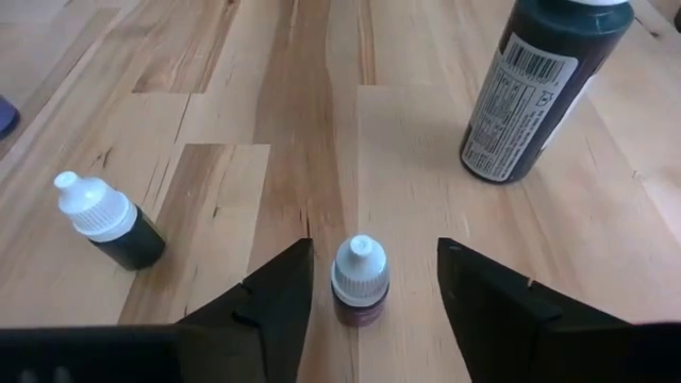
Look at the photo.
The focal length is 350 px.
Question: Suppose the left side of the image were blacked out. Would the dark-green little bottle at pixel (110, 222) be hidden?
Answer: yes

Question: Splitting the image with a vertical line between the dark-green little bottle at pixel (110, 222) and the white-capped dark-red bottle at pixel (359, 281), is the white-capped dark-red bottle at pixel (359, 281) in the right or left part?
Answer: right

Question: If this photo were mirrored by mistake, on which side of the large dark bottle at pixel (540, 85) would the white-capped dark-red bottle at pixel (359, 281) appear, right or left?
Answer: right

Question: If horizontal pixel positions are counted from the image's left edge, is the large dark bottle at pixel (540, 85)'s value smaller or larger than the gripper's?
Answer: larger

